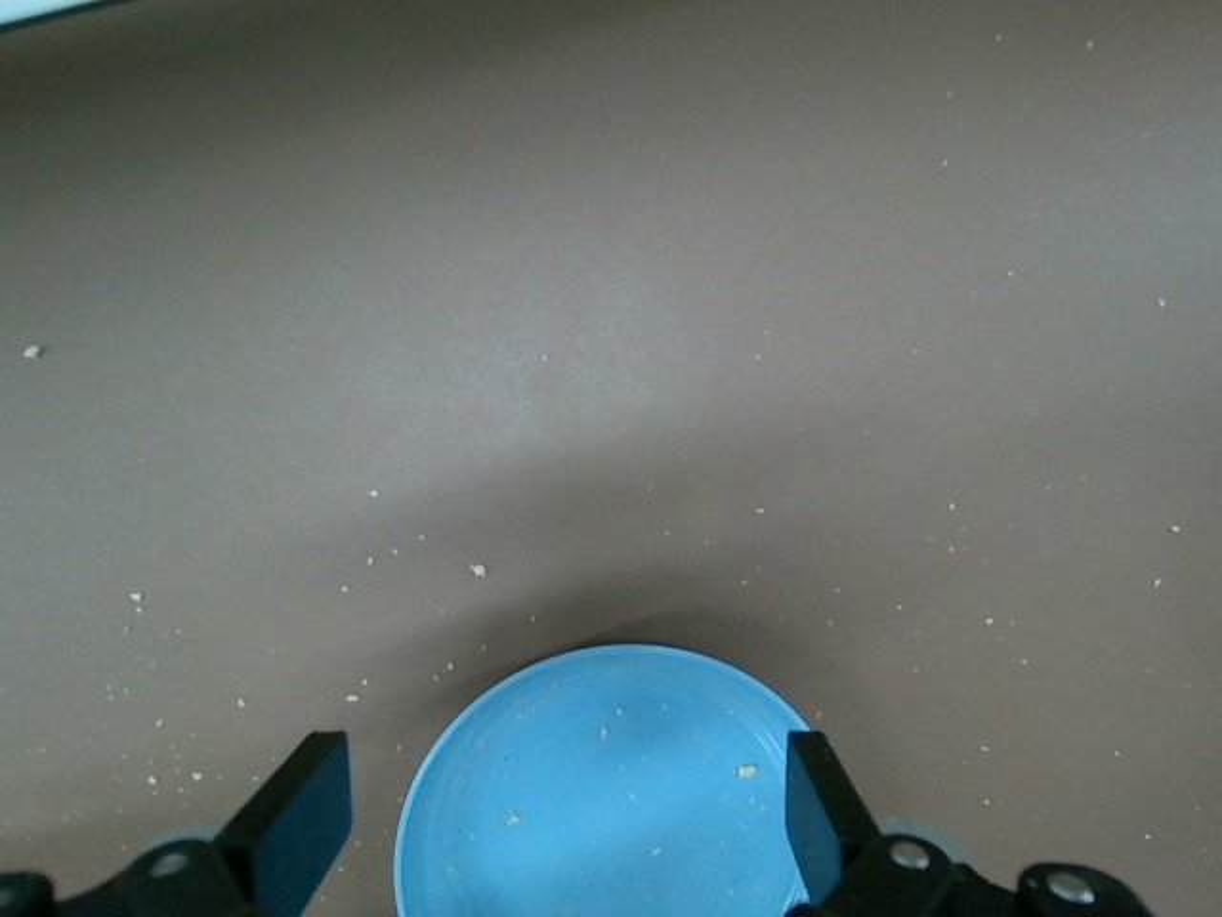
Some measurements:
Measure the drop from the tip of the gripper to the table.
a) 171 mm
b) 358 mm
a
